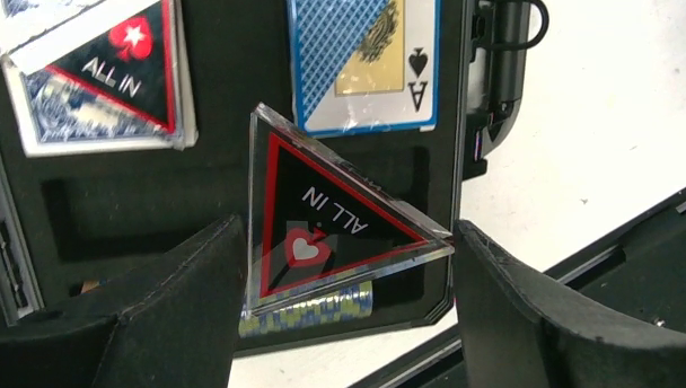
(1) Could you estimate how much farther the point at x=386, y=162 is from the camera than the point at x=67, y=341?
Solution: 190 mm.
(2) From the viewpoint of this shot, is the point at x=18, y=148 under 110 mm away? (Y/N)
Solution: N.
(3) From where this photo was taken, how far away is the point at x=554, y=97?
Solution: 303 mm.
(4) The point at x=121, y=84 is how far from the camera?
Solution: 188 mm.
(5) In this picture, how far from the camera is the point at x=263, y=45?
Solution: 204 mm.
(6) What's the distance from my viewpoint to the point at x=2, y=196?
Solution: 208 mm.
